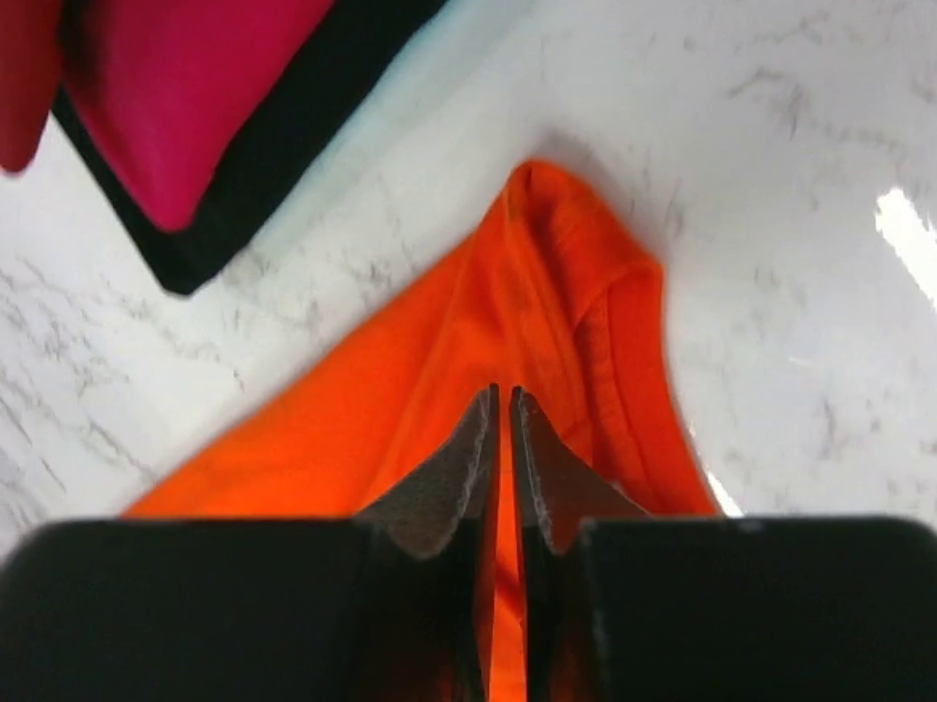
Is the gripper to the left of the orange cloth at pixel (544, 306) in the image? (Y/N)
Y.

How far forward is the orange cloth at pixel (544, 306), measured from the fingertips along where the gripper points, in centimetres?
4.4

